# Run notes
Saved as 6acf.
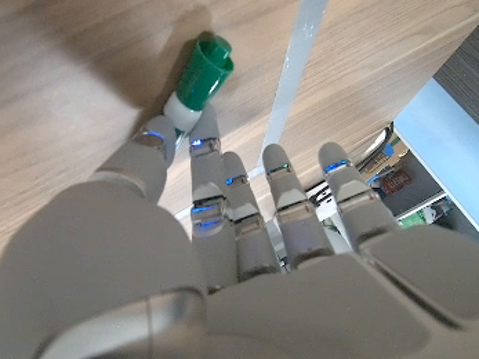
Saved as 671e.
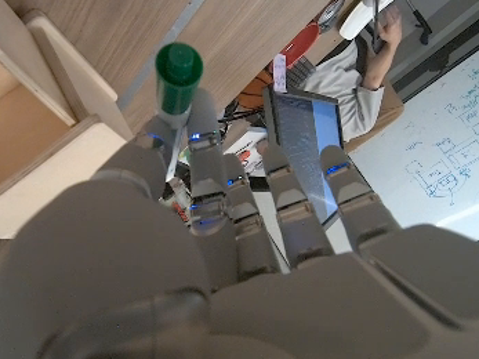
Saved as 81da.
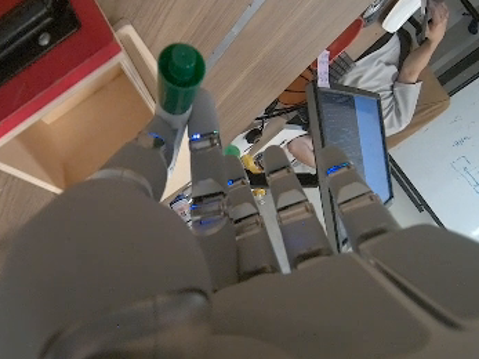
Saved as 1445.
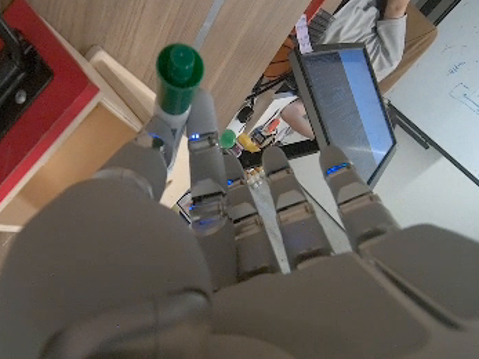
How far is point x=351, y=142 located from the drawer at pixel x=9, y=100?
797 millimetres
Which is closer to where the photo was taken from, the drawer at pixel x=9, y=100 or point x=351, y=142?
the drawer at pixel x=9, y=100
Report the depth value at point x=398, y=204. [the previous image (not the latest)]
2006 millimetres
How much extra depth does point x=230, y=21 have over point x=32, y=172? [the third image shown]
158 millimetres
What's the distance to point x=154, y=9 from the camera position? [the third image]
286 millimetres
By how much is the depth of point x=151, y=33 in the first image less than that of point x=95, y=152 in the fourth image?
167 millimetres
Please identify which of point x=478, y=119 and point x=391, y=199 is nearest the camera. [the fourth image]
point x=478, y=119
